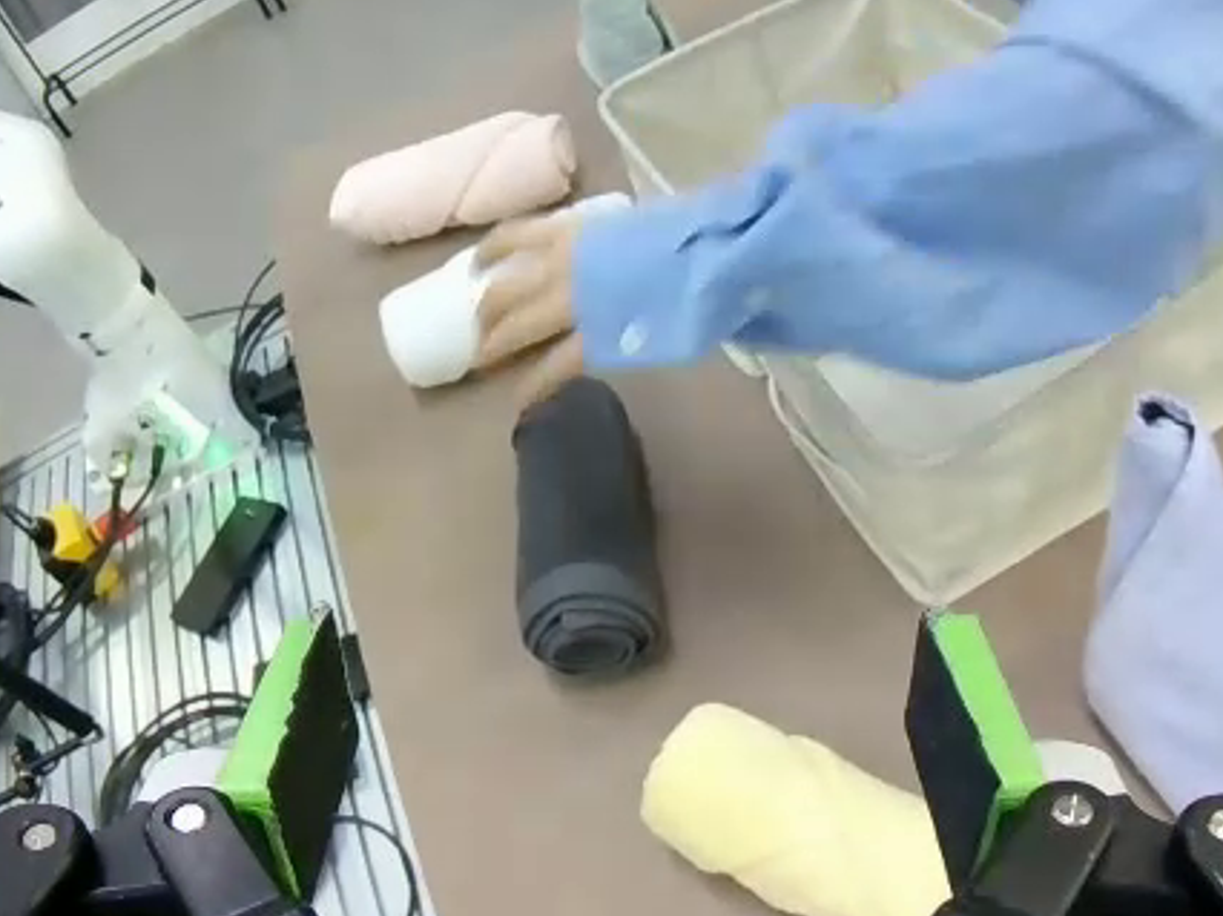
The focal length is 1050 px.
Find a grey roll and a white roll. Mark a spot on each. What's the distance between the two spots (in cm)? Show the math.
Grey roll: pixel (589, 526), depth ≈ 60.7 cm
White roll: pixel (429, 314), depth ≈ 79.1 cm
Offset across the image ≈ 18.2 cm
Depth offset = 79.1 - 60.7 = 18.4 cm
Distance = √(offset across the image² + depth offset²) = √(18.2² + 18.4²) = 25.9 cm
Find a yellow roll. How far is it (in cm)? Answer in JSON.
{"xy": [793, 822], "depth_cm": 45.0}
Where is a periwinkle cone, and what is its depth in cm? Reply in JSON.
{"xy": [1210, 650], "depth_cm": 40.1}
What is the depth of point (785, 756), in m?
0.479
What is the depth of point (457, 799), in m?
0.590
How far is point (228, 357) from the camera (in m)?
1.158
